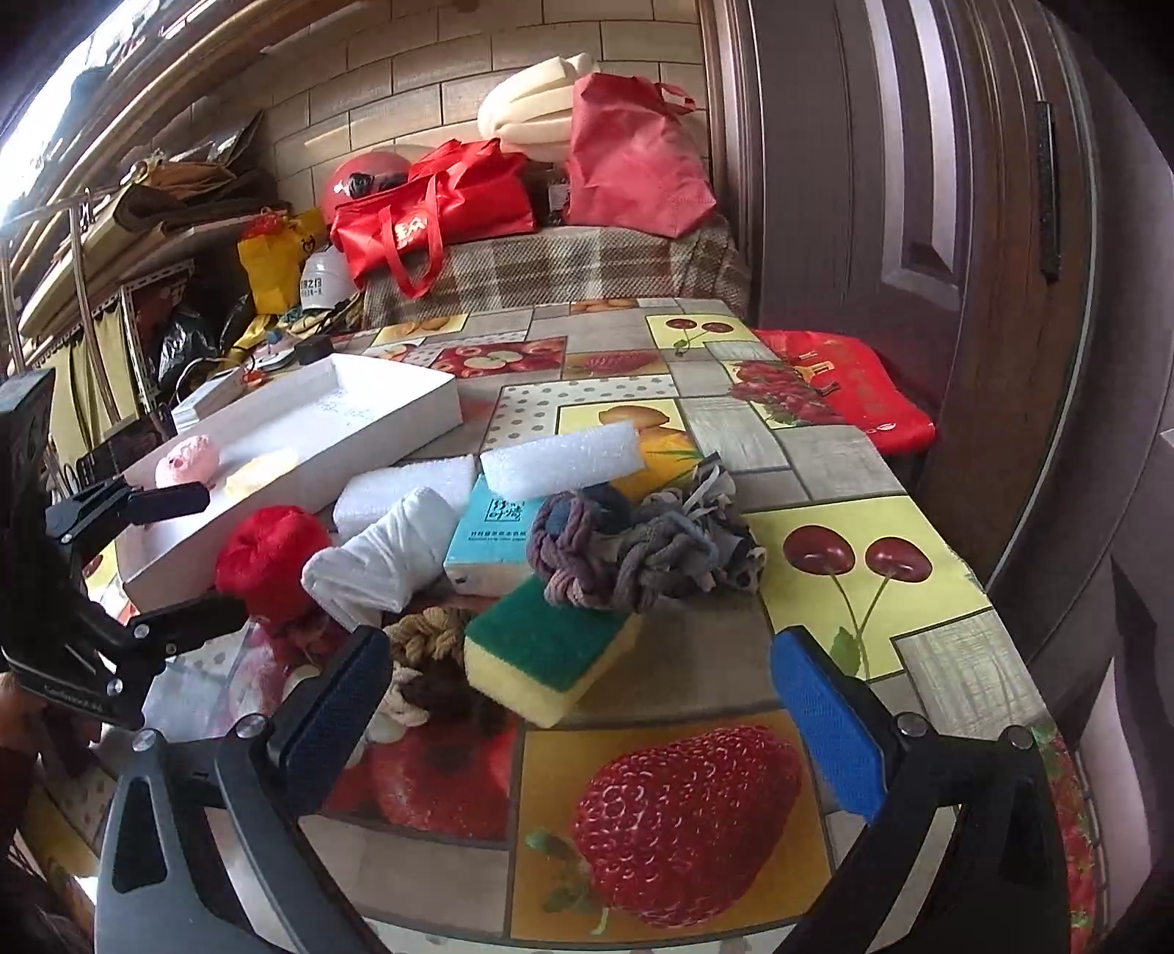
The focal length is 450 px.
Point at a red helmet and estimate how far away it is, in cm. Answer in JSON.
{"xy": [359, 180], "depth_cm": 72.2}
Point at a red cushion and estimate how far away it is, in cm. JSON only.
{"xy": [843, 390], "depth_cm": 59.4}
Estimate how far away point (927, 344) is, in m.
0.476
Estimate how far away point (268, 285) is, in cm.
82.6
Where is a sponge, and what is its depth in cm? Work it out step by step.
Position in the image: (547, 650)
Endpoints: (486, 610), (599, 677)
Apparent size = sqrt((599 - 486)^2 + (677 - 610)^2) = 131 px
Actual size: about 4.5 cm
Depth = focal length * actual size / apparent size = 450 * 4.5 / 131 = 15.5 cm
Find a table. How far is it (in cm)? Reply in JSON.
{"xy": [843, 456], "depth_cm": 27.4}
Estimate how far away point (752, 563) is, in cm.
19.4
